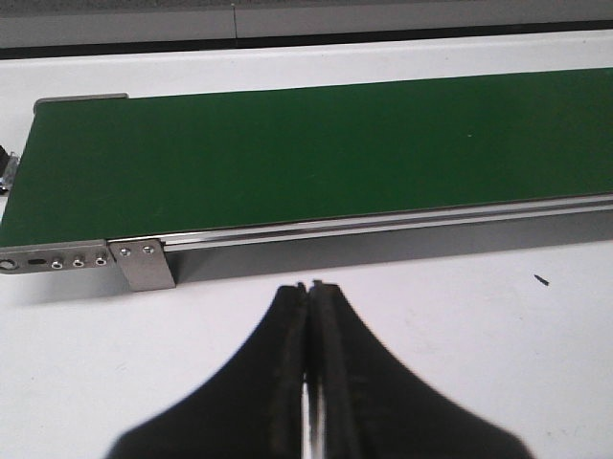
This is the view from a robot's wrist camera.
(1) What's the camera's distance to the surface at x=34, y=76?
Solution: 53.4 centimetres
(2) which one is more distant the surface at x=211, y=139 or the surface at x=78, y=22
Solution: the surface at x=78, y=22
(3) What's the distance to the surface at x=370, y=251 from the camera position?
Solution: 40.4 centimetres
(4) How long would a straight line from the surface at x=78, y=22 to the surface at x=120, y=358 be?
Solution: 39.4 centimetres
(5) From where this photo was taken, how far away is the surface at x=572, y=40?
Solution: 61.0 centimetres
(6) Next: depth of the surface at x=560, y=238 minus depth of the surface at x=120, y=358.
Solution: 7.6 centimetres
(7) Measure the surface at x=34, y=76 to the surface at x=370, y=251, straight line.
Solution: 42.8 centimetres
